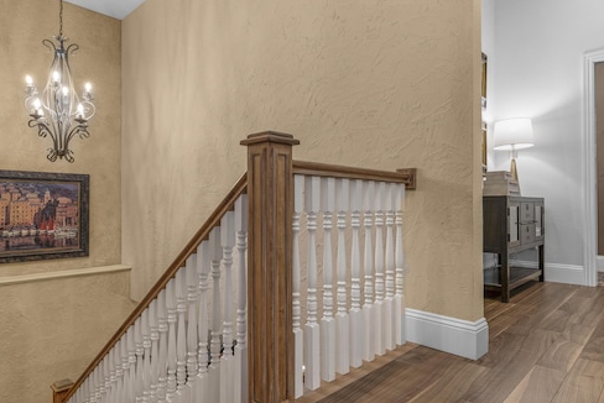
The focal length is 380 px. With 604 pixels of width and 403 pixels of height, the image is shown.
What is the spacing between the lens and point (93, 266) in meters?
4.45

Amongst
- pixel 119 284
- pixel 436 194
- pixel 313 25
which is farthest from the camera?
pixel 119 284

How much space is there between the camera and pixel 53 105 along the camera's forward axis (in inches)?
124

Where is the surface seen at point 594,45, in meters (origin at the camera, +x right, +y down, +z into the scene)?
(2.60, -1.40, 3.53)

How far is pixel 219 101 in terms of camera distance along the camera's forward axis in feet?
11.0

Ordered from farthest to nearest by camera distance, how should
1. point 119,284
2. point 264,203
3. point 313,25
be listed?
1. point 119,284
2. point 313,25
3. point 264,203

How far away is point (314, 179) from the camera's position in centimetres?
164

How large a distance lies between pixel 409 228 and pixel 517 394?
886 millimetres

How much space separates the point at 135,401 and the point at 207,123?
2.29 meters

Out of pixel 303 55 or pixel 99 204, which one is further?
pixel 99 204

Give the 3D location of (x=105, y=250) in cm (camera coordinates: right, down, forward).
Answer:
(-240, 59, 459)

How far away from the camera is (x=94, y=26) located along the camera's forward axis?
14.6ft

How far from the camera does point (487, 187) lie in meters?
3.07

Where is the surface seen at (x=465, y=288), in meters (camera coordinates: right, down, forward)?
(0.81, 0.43, 1.98)

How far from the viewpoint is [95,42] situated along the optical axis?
4.45 meters

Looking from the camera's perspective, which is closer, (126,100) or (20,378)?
(20,378)

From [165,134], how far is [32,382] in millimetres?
2908

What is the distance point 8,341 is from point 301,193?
388 centimetres

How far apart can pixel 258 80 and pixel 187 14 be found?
139 centimetres

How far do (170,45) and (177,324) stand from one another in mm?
3102

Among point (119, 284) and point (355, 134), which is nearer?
point (355, 134)

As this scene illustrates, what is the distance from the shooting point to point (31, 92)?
273 centimetres

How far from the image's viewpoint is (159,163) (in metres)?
4.10
